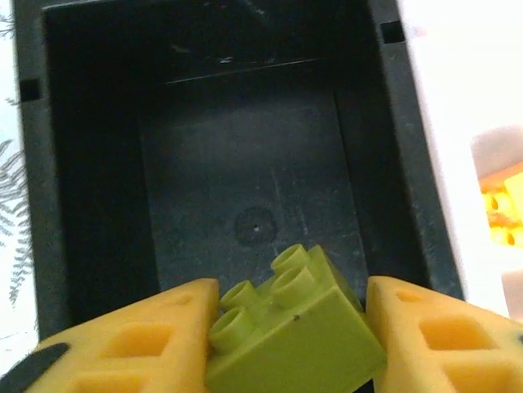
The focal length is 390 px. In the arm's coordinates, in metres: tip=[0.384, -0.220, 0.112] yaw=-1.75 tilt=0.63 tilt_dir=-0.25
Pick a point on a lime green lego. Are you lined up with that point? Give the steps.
Lime green lego: at (297, 338)
Spot straight below the gripper: (293, 297)
Error right in the image ≈ -0.001 m
Error up in the image ≈ -0.003 m
Image right, in the arm's axes = (cos(yaw), sin(yaw)) = (cos(-1.75), sin(-1.75)) = (-0.178, -0.984)
Image up, in the arm's axes = (-sin(yaw), cos(yaw)) = (0.984, -0.178)
Move = error right × image right + error up × image up = -0.001 × (-0.178, -0.984) + (-0.003) × (0.984, -0.178) = (-0.003, 0.002) m
Goal = tip + move = (0.384, -0.220) + (-0.003, 0.002) = (0.381, -0.218) m
Length of the move = √((-0.003)² + 0.002²) = 0.004 m
Lined up (within 0.02 m)? 0.004 < 0.02, so yes
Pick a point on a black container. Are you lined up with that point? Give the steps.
Black container: at (85, 165)
Spot straight below the gripper: (293, 297)
Error right in the image ≈ -0.067 m
Error up in the image ≈ 0.037 m
Image right, in the arm's axes = (cos(yaw), sin(yaw)) = (cos(-1.75), sin(-1.75)) = (-0.178, -0.984)
Image up, in the arm's axes = (-sin(yaw), cos(yaw)) = (0.984, -0.178)
Move = error right × image right + error up × image up = -0.067 × (-0.178, -0.984) + 0.037 × (0.984, -0.178) = (0.048, 0.059) m
Goal = tip + move = (0.384, -0.220) + (0.048, 0.059) = (0.432, -0.161) m
Length of the move = √(0.048² + 0.059²) = 0.076 m
Lined up (within 0.02 m)? 0.076 ≥ 0.02, so no
